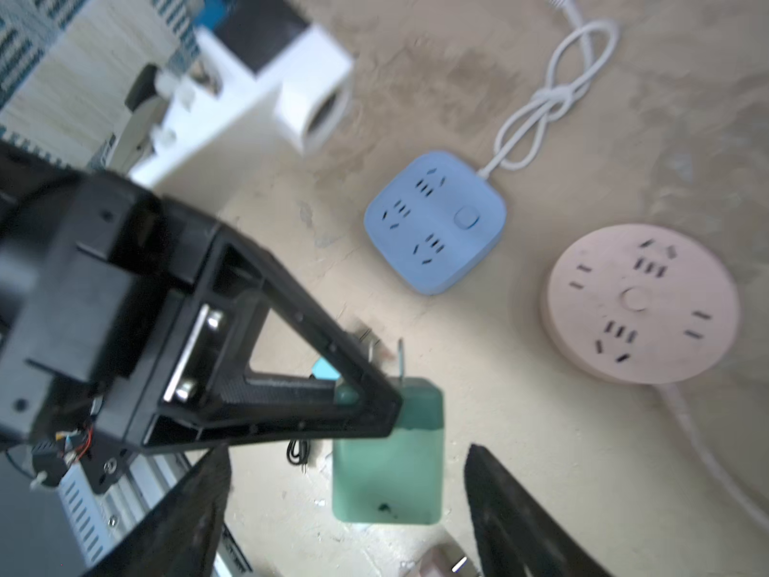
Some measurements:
Hey, is the hand aimed at the blue square power strip near (435, 222) to within about 40 millimetres? Answer yes or no.
Answer: no
Along the direction of approach, how far does the blue square power strip near (435, 222) lie ahead of the tips? Answer in a sentence.
Answer: Along where the gripper points, the separation between its tips and the blue square power strip near (435, 222) is 201 millimetres.
how far in front of the tool tip is the round pink power strip near (639, 301), along the approach
Answer in a sentence.
Answer: The gripper's remaining advance to be level with the round pink power strip near (639, 301) is 125 millimetres.
Compared with the jaws, is the round pink power strip near (639, 301) on the left or the right? Answer in a sentence.
Answer: To line up with the round pink power strip near (639, 301), the gripper must shift right.
